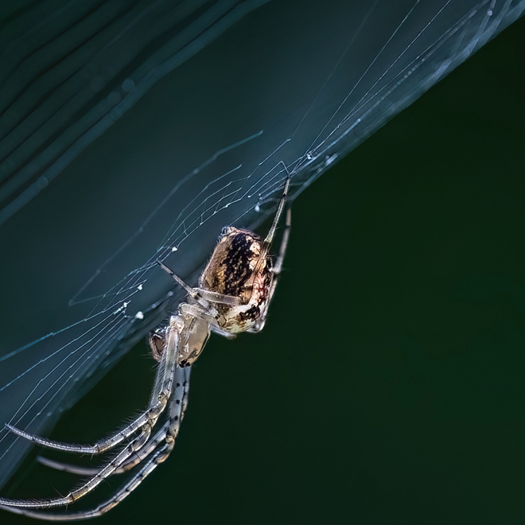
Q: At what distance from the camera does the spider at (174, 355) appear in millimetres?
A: 30 mm
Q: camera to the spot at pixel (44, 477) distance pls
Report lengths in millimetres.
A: 30 mm
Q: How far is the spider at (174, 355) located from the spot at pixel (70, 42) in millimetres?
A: 17 mm
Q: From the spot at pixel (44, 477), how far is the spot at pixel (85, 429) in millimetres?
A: 3 mm
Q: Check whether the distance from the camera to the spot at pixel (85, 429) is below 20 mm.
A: Nope
